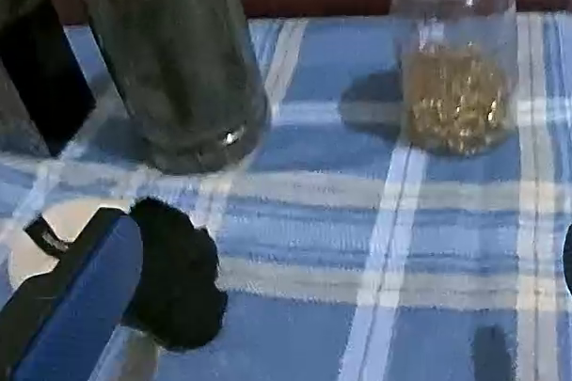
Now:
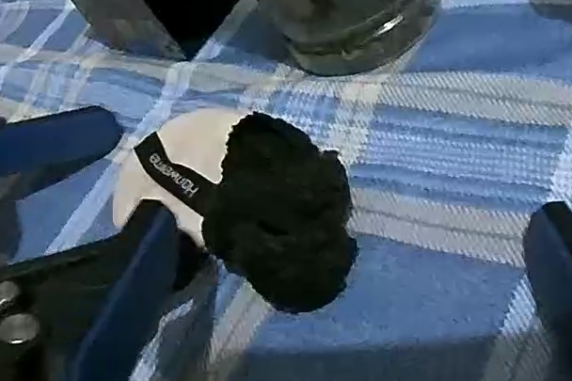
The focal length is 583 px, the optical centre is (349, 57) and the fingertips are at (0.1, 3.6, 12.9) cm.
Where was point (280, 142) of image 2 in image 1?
[169, 217]
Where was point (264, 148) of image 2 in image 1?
[157, 221]
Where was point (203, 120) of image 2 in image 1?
[83, 207]
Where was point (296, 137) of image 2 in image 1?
[180, 215]
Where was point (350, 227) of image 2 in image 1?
[219, 284]
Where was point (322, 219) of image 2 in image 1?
[204, 277]
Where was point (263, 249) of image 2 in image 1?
[158, 302]
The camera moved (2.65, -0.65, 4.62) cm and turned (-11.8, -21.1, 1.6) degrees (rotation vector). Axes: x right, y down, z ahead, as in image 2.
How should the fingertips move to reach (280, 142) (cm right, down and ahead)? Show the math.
Match in image 1: (169, 217)
Lens distortion: too large to triangulate
Depth by eye ~ 13.3 cm
Right of the camera = (x - centre x) * depth / focal length = (280 - 349) * 13.3 / 583 = -1.6 cm
Down from the camera = (y - centre y) * depth / focal length = (142 - 57) * 13.3 / 583 = 1.9 cm
From the fingertips = (right, down, depth) - fingertips = (-1.6, 1.9, 13.3) - (0.1, 3.6, 12.9) = (-1.7, -1.7, 0.4) cm
If I closed now, would that point be between the fingertips? maybe
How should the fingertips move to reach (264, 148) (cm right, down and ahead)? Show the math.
Match in image 1: (157, 221)
Lens distortion: too large to triangulate
Depth by eye ~ 13.2 cm
Right of the camera = (x - centre x) * depth / focal length = (264 - 349) * 13.2 / 583 = -1.9 cm
Down from the camera = (y - centre y) * depth / focal length = (148 - 57) * 13.2 / 583 = 2.1 cm
From the fingertips = (right, down, depth) - fingertips = (-1.9, 2.1, 13.2) - (0.1, 3.6, 12.9) = (-2.0, -1.5, 0.3) cm
If I closed now, would that point be between the fingertips? maybe
